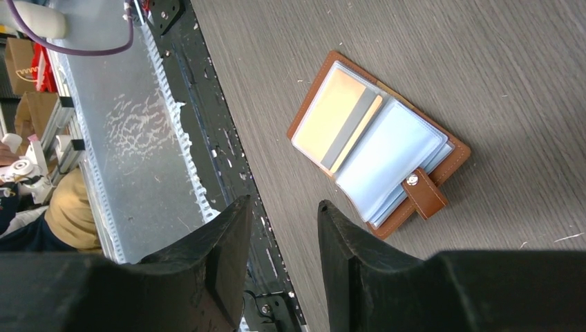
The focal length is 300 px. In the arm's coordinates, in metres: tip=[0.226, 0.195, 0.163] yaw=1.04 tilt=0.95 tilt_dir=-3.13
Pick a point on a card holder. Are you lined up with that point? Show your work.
Card holder: pixel (376, 142)
Going straight down, the gripper lands at: (377, 176)
Error right in the image ≈ -0.004 m
Error up in the image ≈ 0.029 m
Image right, in the arm's axes = (cos(yaw), sin(yaw)) = (cos(1.04), sin(1.04)) = (0.506, 0.862)
Image up, in the arm's axes = (-sin(yaw), cos(yaw)) = (-0.862, 0.506)
Move = error right × image right + error up × image up = -0.004 × (0.506, 0.862) + 0.029 × (-0.862, 0.506) = (-0.027, 0.011) m
Goal = tip + move = (0.226, 0.195) + (-0.027, 0.011) = (0.199, 0.206) m
Distance to move = √((-0.027)² + 0.011²) = 0.029 m
Lined up (within 0.02 m)? 0.029 ≥ 0.02, so no
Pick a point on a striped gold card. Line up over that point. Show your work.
Striped gold card: pixel (335, 124)
Going straight down, the gripper lands at: (377, 176)
Error right in the image ≈ -0.045 m
Error up in the image ≈ 0.045 m
Image right, in the arm's axes = (cos(yaw), sin(yaw)) = (cos(1.04), sin(1.04)) = (0.506, 0.862)
Image up, in the arm's axes = (-sin(yaw), cos(yaw)) = (-0.862, 0.506)
Move = error right × image right + error up × image up = -0.045 × (0.506, 0.862) + 0.045 × (-0.862, 0.506) = (-0.062, -0.016) m
Goal = tip + move = (0.226, 0.195) + (-0.062, -0.016) = (0.164, 0.179) m
Distance to move = √((-0.062)² + (-0.016)²) = 0.064 m
Lined up before moving (within 0.02 m)? 0.064 ≥ 0.02, so no
